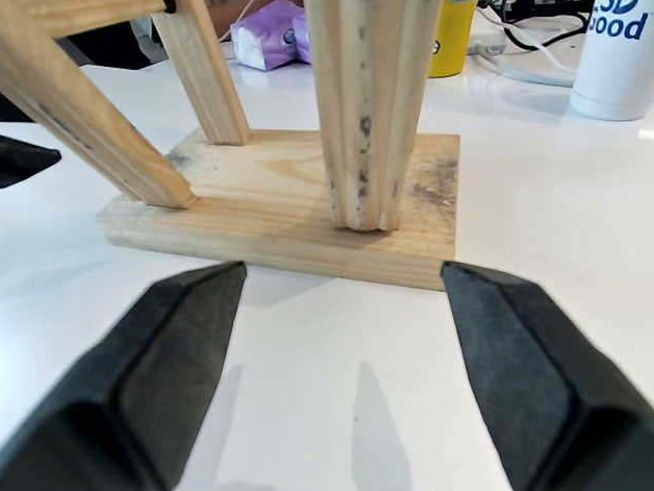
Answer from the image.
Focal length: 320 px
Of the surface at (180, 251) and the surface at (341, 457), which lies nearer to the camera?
the surface at (341, 457)
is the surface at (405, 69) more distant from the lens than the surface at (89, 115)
no
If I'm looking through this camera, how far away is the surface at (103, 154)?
~0.172 m
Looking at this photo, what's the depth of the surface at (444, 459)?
~0.116 m
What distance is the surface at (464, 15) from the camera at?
~0.374 m
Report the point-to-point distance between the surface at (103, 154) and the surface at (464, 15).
~0.406 m
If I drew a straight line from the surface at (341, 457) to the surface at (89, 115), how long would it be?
~0.186 m
